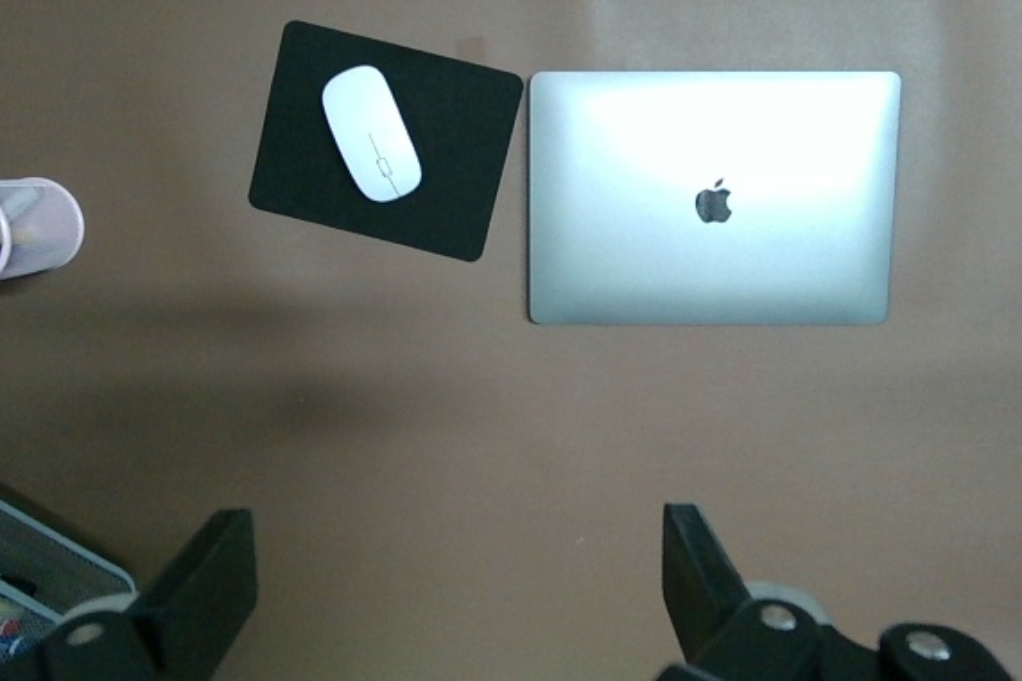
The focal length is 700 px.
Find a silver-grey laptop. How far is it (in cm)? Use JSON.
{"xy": [712, 198], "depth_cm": 57.6}
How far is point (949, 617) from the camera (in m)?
0.622
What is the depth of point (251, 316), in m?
0.611
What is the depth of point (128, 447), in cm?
63.0
